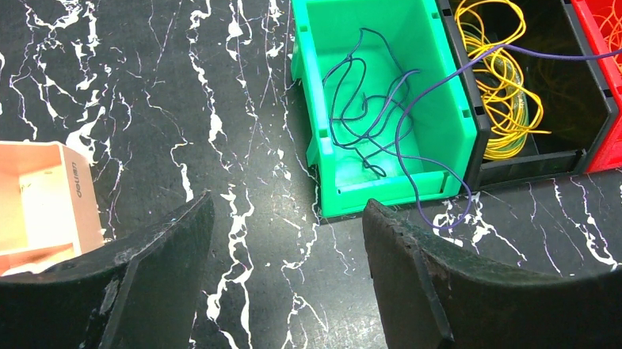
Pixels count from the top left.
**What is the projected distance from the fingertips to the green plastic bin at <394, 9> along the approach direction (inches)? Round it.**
9 in.

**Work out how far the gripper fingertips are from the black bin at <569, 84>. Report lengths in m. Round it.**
0.30 m.

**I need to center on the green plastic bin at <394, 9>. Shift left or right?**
Right.

